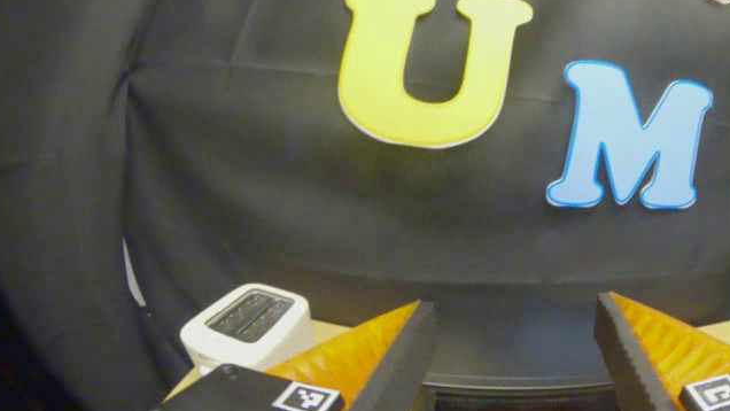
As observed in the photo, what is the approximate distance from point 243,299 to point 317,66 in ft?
1.594

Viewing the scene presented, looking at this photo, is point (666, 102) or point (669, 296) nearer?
point (666, 102)

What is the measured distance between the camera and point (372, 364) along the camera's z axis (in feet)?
0.368

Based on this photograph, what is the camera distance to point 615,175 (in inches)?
23.13

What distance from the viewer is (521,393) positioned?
34.1 cm

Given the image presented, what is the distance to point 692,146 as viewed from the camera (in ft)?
1.715

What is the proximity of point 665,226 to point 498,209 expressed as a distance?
0.375m

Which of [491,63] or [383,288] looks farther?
[383,288]

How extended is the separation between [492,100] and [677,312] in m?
0.724

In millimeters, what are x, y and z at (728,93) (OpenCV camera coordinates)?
(765, -251, 462)

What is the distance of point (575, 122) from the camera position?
577 millimetres

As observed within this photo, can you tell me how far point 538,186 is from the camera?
62.6 cm

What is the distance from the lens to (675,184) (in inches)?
21.93

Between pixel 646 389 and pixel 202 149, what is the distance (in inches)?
31.98

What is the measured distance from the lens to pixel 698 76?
0.477 metres

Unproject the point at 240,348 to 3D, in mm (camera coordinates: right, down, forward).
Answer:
(-190, 223, 454)

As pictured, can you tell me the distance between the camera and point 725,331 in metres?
0.528

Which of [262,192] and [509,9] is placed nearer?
[509,9]

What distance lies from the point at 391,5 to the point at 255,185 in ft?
1.551

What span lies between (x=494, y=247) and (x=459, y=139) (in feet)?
0.799

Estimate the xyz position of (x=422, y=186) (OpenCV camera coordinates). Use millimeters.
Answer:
(106, -39, 668)
